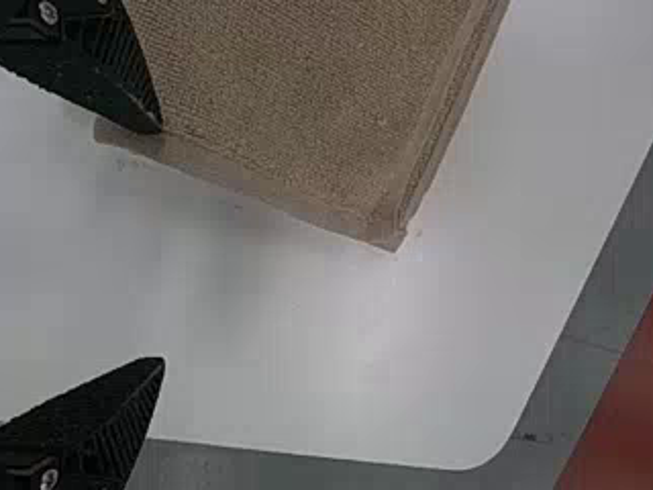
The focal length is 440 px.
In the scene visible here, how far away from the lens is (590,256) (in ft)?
1.079

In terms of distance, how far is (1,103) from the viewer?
0.611 ft

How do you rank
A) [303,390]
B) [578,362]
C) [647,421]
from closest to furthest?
[303,390] < [578,362] < [647,421]

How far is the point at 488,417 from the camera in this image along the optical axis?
13.37 inches

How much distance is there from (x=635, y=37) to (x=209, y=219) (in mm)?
303

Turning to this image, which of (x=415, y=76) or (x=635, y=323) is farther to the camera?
(x=635, y=323)

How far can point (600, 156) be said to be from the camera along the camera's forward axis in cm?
30.7

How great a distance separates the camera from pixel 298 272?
0.252 metres

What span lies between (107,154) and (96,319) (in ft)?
0.268

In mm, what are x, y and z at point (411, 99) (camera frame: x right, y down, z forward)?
(45, -77, 233)

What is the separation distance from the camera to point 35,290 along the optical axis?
0.209 meters

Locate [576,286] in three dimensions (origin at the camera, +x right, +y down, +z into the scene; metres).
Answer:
(0.191, 0.032, 0.332)

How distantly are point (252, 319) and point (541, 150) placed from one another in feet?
0.706

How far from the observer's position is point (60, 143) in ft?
0.645

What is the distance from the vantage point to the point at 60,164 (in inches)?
7.83

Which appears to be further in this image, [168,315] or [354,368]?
[354,368]

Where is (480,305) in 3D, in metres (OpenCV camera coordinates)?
(0.107, 0.042, 0.305)

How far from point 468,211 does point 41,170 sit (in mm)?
231

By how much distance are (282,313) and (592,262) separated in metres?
0.242

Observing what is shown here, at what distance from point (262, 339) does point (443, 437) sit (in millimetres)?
170

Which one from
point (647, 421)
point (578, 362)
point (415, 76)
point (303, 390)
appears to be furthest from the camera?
point (647, 421)

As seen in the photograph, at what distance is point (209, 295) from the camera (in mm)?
237
